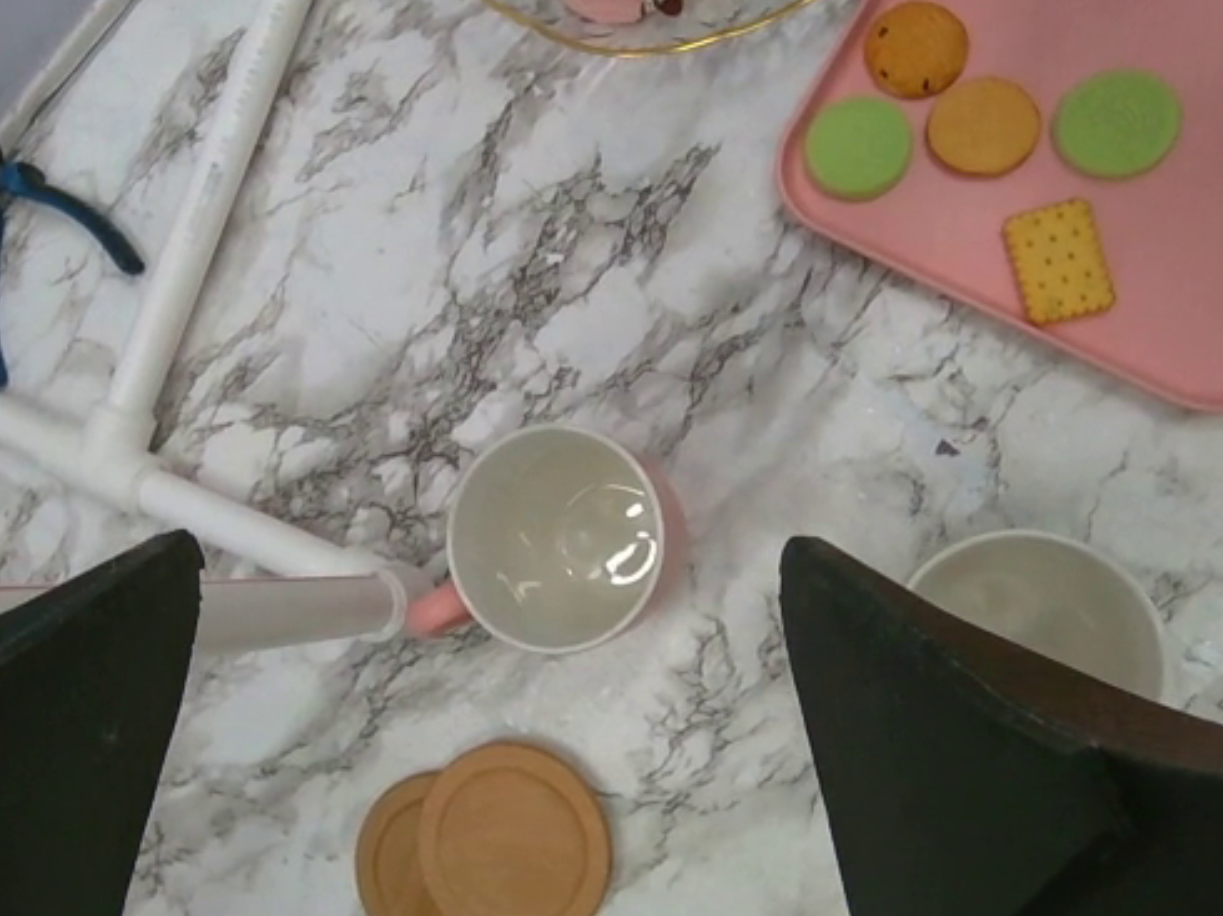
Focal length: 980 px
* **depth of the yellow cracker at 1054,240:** 39.5 cm
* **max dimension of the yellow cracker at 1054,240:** 4.7 cm
